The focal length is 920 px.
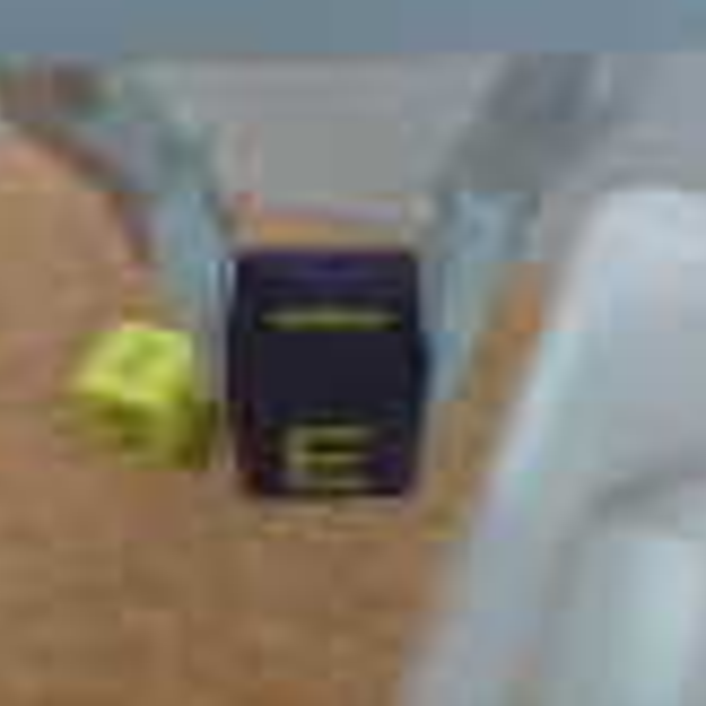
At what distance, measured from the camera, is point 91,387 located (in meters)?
0.328

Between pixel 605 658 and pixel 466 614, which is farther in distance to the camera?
pixel 605 658

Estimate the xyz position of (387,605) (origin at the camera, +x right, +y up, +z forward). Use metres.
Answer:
(0.012, -0.087, 0.314)

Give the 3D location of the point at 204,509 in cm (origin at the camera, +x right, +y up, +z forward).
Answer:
(-5.4, -5.8, 33.8)

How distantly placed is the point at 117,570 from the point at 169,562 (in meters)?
0.018

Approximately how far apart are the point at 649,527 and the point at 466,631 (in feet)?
0.478

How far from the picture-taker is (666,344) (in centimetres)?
29.0

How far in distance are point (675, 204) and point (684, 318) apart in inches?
1.46

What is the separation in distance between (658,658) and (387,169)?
23.3 centimetres

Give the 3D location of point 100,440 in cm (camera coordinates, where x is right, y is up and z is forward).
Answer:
(-9.7, -3.3, 35.3)

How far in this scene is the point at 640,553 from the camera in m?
0.316

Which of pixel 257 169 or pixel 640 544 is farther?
pixel 257 169

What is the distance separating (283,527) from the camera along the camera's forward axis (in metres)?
0.334

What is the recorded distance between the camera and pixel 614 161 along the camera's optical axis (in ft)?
1.253

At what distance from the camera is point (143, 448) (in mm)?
346

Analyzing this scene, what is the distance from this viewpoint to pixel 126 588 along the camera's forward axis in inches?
12.51

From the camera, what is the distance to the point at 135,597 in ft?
1.036

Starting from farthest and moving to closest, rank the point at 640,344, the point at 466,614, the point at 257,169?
the point at 257,169 → the point at 640,344 → the point at 466,614

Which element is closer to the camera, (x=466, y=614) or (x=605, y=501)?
(x=466, y=614)

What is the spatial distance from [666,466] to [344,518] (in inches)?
4.65

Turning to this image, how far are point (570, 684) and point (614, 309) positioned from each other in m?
0.117

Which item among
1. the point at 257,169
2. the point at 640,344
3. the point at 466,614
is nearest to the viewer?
the point at 466,614

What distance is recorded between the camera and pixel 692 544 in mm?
319
